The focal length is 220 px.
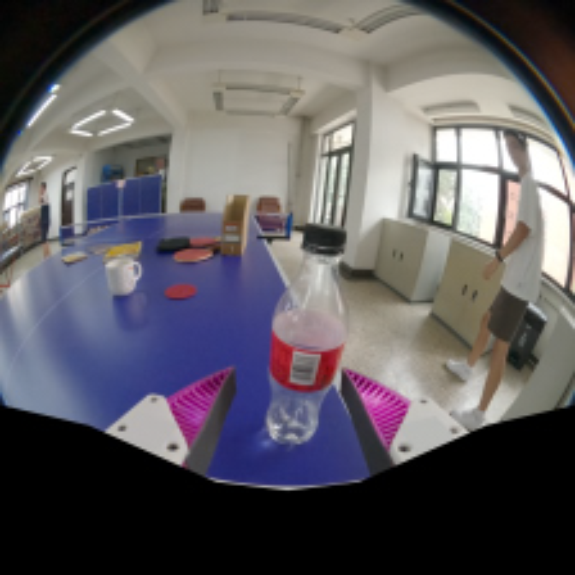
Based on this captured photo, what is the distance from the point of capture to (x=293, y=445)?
219 millimetres

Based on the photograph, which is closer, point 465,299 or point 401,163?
point 465,299

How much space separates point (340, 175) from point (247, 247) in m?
4.490

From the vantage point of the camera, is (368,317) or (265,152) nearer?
(368,317)

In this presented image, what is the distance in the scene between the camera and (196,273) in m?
0.705

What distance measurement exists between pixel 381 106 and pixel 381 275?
2633mm

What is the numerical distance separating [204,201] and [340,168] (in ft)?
11.937

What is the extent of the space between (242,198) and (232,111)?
529.7 cm

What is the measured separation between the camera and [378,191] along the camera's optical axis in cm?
278.6

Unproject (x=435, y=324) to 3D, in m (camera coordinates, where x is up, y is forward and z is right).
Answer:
(-0.415, 2.049, 1.613)

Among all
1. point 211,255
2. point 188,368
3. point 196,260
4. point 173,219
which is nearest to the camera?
point 188,368

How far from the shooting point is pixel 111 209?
491.4 centimetres

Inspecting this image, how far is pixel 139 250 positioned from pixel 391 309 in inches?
95.10

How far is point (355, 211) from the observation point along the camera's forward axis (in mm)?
3052

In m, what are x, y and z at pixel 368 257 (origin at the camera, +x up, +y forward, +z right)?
(0.428, 3.169, 1.193)

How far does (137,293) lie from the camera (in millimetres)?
529

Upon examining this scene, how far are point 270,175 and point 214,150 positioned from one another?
1.892m

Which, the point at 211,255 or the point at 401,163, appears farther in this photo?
the point at 401,163

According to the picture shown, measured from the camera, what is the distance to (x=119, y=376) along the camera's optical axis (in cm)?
26.3

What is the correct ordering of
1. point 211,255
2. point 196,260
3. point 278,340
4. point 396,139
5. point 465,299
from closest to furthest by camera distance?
point 278,340, point 196,260, point 211,255, point 465,299, point 396,139

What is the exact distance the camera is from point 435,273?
239.2 centimetres

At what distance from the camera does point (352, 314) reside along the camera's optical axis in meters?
2.203

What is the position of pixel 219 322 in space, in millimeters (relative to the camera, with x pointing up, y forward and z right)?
(-75, 459, -145)
